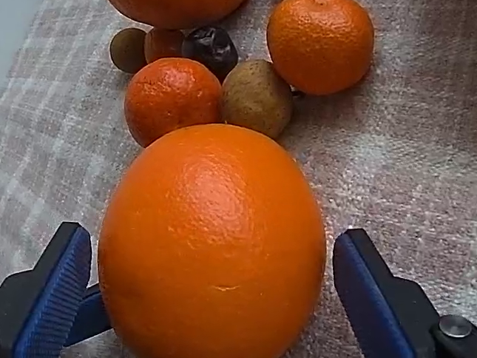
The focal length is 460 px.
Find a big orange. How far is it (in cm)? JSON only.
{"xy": [212, 236], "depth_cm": 10.0}
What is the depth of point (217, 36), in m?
0.193
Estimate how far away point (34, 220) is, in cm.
26.4
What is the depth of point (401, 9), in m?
0.154
